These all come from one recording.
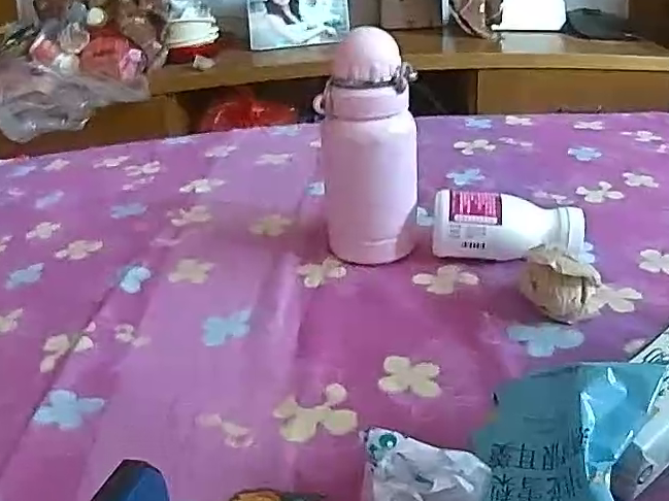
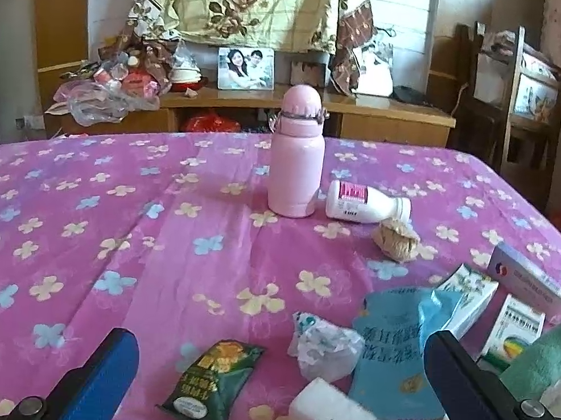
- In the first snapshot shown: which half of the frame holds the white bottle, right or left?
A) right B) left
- A
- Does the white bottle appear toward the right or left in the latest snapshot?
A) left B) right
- B
